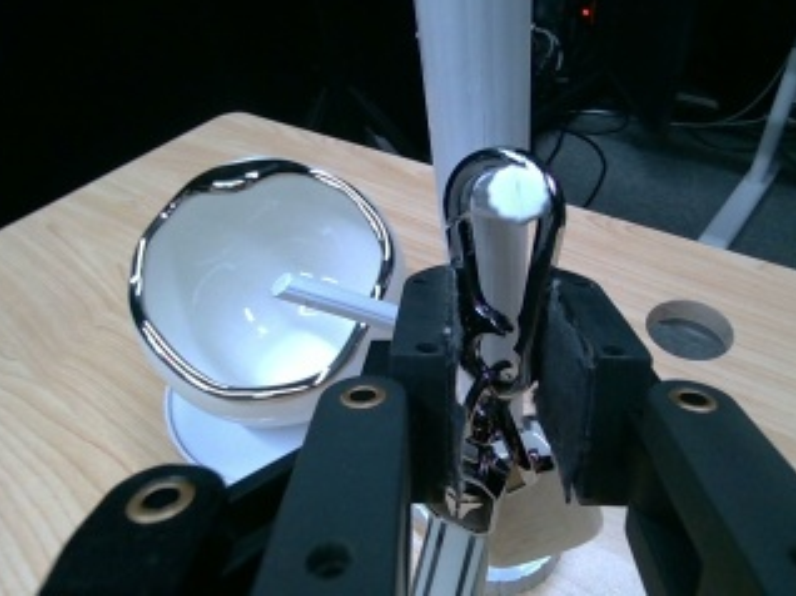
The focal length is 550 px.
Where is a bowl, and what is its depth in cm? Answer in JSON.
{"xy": [266, 221], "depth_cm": 29.5}
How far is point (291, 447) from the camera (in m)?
0.279
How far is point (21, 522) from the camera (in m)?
0.277
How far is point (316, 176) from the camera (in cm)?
27.2
